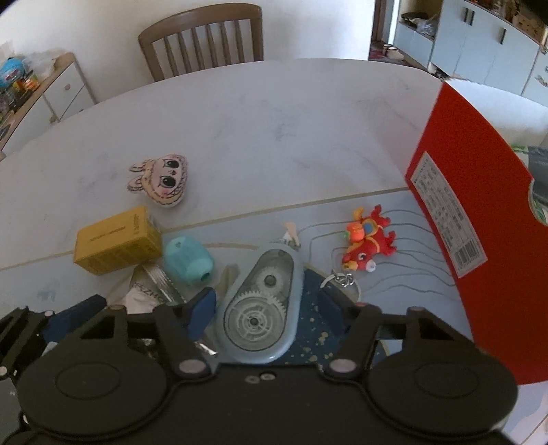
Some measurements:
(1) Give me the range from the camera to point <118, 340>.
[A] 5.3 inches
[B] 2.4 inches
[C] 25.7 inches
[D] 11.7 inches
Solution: [B] 2.4 inches
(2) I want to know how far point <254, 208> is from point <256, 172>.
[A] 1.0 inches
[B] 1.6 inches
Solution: [B] 1.6 inches
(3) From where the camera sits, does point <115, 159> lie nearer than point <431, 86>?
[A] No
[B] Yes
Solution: [B] Yes
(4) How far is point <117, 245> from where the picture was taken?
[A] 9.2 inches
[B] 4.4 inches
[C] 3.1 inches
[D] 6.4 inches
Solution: [D] 6.4 inches
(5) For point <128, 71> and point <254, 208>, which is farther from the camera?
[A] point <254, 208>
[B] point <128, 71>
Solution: [B] point <128, 71>
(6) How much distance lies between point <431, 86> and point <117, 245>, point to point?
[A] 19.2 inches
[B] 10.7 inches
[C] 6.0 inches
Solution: [A] 19.2 inches
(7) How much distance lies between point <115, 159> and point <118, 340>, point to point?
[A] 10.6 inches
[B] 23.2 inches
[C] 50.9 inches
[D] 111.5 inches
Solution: [A] 10.6 inches
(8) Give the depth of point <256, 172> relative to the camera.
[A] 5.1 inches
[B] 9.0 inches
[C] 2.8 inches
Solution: [B] 9.0 inches
